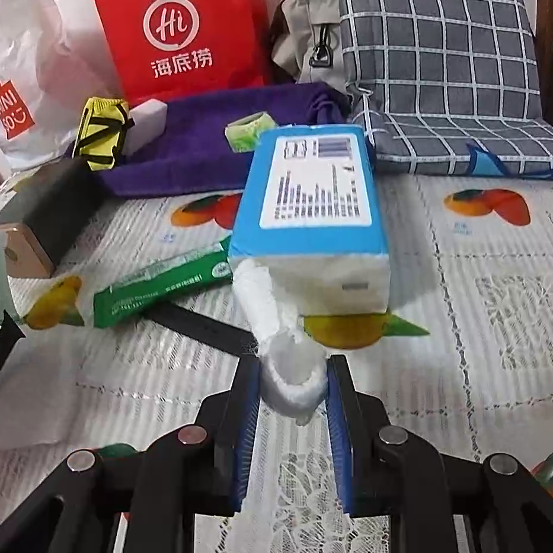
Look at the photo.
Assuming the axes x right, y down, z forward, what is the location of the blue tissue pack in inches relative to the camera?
[0.4, -1.4, 8.3]
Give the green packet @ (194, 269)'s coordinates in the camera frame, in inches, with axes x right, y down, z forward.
[-2.9, -0.1, 10.4]
